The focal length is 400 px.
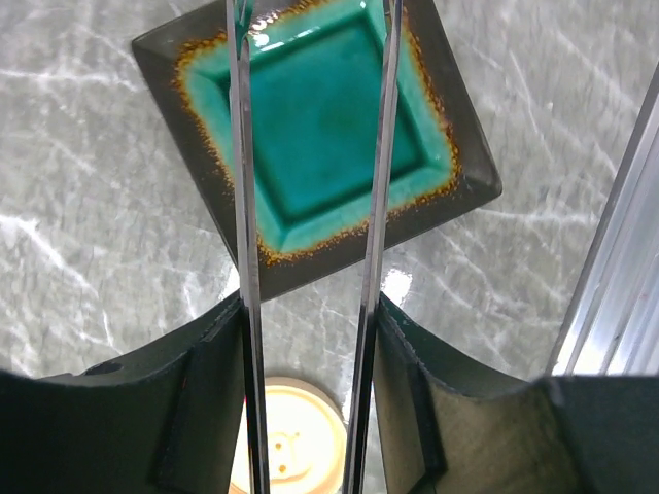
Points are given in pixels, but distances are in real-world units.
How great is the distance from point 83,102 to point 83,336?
18.3cm

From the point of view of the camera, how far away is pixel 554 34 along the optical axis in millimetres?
312

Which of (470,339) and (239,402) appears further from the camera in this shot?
(470,339)

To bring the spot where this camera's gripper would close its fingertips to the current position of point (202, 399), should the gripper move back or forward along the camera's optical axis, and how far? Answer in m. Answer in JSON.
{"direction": "back", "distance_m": 0.061}

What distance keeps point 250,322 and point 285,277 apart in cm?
16.8

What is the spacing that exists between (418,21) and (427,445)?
11.78 inches

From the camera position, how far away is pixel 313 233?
1.010 ft

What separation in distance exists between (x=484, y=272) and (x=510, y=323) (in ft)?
0.166

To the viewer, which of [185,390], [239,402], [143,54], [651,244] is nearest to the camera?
[185,390]

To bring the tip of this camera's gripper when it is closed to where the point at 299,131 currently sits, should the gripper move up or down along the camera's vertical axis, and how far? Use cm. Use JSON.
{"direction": "up", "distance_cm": 10.6}

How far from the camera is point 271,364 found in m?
0.333

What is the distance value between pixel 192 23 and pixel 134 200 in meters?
0.136

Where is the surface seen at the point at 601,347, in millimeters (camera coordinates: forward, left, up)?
(343, -235, -84)

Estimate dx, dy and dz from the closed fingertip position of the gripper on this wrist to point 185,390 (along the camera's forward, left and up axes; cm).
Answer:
(-7.1, 2.2, -1.0)

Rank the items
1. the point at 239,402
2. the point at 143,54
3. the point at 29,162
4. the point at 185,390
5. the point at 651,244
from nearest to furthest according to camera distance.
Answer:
the point at 185,390 → the point at 239,402 → the point at 143,54 → the point at 29,162 → the point at 651,244

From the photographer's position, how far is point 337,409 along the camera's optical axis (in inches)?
13.35

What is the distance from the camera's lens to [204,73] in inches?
11.39

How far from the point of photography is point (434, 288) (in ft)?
1.087

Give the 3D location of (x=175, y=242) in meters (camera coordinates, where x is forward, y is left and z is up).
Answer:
(0.318, 0.120, 0.006)

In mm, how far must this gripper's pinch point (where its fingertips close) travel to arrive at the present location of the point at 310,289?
178

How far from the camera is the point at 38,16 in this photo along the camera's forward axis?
0.967 ft

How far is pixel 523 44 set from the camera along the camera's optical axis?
0.312m

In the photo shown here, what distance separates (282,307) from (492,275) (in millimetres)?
175

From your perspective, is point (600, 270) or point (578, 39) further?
point (600, 270)

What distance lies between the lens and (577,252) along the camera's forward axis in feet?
1.094

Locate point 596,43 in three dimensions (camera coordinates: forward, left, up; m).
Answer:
(0.315, -0.212, 0.163)
